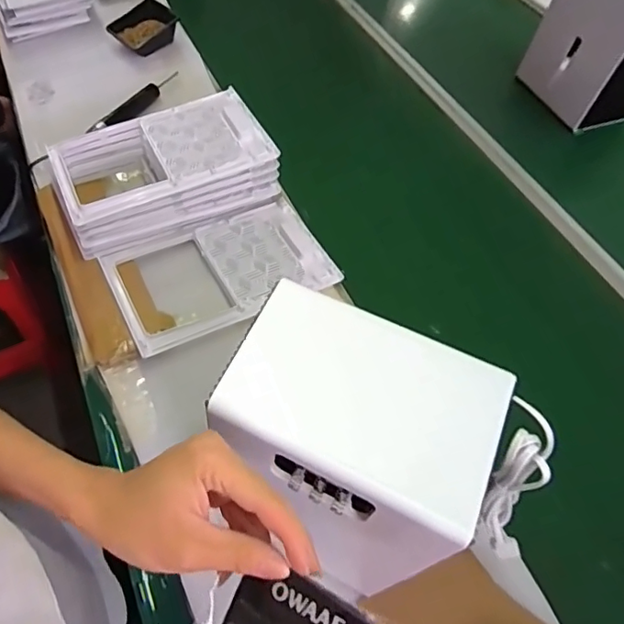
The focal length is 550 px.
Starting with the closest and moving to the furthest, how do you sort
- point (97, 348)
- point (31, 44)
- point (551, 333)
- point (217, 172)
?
point (97, 348)
point (217, 172)
point (551, 333)
point (31, 44)

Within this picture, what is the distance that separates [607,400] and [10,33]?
144.2 cm

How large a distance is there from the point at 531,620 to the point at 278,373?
0.46 meters

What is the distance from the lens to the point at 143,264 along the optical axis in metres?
0.89

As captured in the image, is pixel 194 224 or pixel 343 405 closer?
pixel 343 405

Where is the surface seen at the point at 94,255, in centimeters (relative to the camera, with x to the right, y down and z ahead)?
(-35.9, -9.2, 84.2)

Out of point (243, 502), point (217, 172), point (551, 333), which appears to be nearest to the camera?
point (243, 502)

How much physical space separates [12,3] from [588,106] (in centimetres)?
127.4

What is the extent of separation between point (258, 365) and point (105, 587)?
31.3 centimetres

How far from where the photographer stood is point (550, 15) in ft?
3.90

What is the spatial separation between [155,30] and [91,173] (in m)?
0.51

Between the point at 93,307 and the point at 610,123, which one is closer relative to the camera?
the point at 93,307

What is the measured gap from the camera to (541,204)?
110.9cm

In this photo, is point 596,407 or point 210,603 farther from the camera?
point 596,407

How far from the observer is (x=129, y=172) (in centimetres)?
99.2

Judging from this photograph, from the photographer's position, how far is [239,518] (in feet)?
1.21

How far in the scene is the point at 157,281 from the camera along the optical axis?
2.897ft

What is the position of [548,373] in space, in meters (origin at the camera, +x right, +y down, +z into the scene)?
(0.369, 0.096, 0.972)

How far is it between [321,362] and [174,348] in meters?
0.42

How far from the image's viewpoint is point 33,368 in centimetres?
139.0

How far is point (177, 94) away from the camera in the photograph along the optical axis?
3.774 feet

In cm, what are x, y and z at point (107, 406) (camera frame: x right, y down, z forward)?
(-30.2, 13.8, 77.1)

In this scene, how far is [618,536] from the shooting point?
31.66 inches
